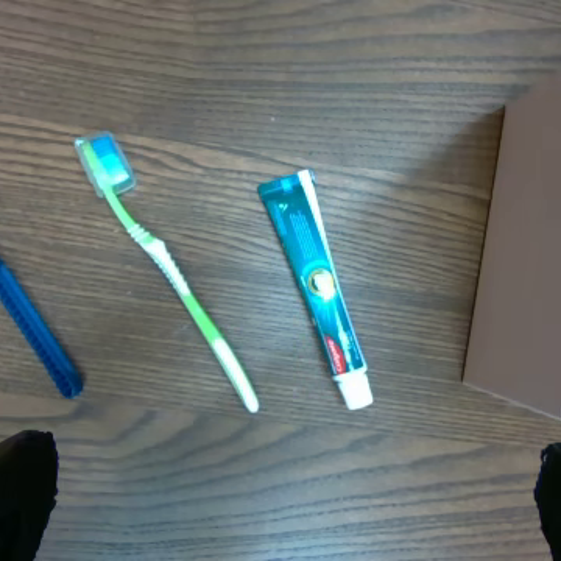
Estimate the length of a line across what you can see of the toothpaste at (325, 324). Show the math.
True span ≈ 14.4 cm
Endpoints: (284, 178), (349, 409)
Span in the image = √((349 − 284)² + (409 − 178)²) = 240 px
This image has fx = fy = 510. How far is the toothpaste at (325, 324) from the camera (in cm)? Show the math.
Depth = focal length × true span ÷ span in the image = 510 × 14.4 ÷ 240 = 30.6 cm
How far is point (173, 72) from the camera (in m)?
0.31
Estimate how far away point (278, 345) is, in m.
0.31
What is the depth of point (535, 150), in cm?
28.4
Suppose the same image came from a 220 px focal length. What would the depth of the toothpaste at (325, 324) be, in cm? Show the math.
Depth = focal length × true span ÷ span in the image = 220 × 14.4 ÷ 240 = 13.2 cm
